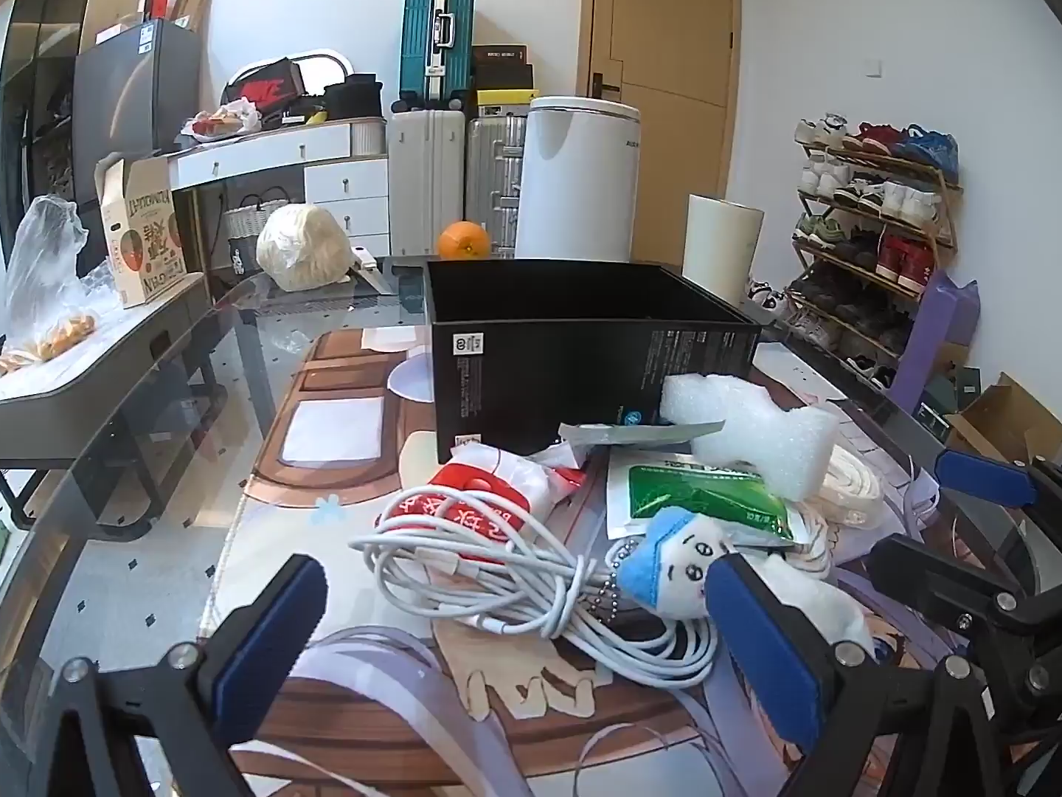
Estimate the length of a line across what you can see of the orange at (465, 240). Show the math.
True size ≈ 6.3 cm
Opposite edges: (437, 240), (490, 240)
Size in pixels = 490 - 437 = 53 px
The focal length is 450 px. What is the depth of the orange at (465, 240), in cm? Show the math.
Distance from the camera = focal length × true size / size in pixels = 450 × 6.3 / 53 = 53.5 cm
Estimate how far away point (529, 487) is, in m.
0.186
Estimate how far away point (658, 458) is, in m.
0.195
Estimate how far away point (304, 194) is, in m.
1.541
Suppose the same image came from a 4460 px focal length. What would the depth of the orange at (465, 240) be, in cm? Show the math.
Distance from the camera = focal length × true size / size in pixels = 4460 × 6.3 / 53 = 530.2 cm
